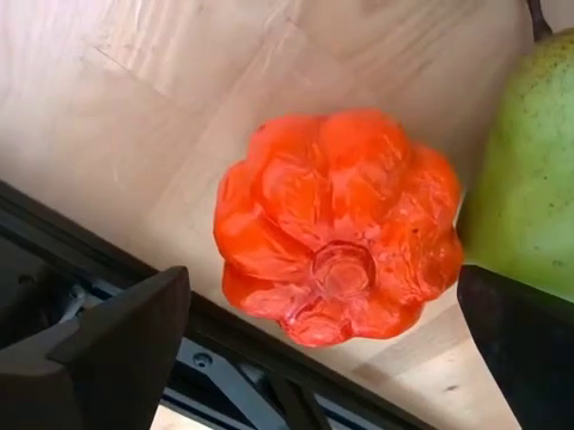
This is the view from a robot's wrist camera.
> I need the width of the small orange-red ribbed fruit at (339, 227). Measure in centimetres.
about 6.1 cm
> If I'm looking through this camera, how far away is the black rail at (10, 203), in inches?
about 6.3 in
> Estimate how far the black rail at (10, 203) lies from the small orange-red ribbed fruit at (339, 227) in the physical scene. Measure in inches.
about 5.7 in
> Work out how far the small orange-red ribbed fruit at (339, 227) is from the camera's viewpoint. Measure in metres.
about 0.094 m
